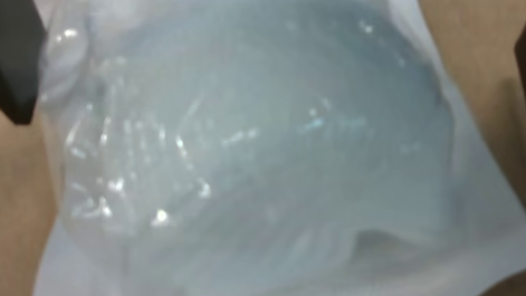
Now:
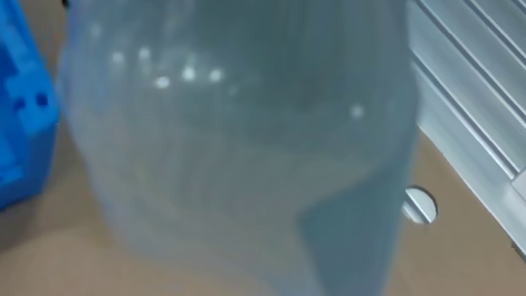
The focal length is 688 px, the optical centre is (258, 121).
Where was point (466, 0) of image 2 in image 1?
out of view
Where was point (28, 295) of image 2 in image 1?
out of view
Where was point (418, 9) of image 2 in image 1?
out of view
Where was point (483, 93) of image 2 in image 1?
out of view
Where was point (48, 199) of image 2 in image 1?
out of view
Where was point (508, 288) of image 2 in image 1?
out of view
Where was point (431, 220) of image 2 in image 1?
out of view
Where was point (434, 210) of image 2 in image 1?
out of view
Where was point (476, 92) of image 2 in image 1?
out of view
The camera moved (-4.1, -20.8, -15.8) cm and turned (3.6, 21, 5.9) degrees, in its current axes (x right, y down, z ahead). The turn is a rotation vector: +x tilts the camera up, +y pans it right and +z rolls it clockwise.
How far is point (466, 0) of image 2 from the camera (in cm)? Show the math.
In image 1: out of view, so can't triangulate
Estimated depth ~ 53.7 cm
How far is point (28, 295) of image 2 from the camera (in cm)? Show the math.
In image 1: out of view, so can't triangulate
Estimated depth ~ 33.8 cm
